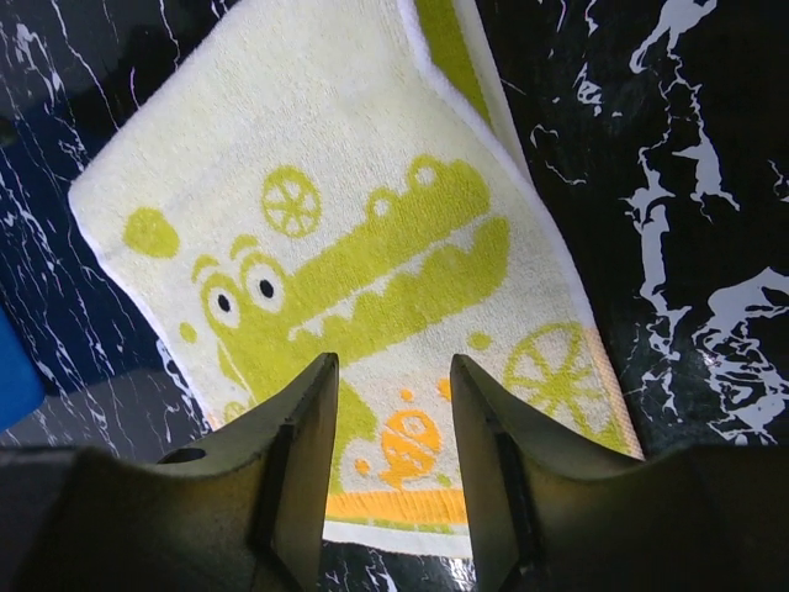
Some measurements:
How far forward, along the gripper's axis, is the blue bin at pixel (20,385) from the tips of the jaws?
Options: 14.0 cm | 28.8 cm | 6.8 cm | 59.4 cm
14.0 cm
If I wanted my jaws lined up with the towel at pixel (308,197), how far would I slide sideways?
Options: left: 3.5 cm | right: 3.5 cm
left: 3.5 cm
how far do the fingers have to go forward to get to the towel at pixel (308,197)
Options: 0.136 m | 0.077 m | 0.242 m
0.077 m
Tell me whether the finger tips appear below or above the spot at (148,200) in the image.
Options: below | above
below
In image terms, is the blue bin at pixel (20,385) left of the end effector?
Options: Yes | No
Yes
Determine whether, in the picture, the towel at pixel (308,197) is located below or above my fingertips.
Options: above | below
above
